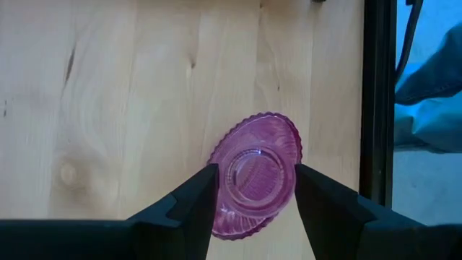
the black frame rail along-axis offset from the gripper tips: 0.095 m.
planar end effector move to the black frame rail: 0.109 m right, then 0.014 m up.
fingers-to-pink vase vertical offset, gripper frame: 0.003 m down.
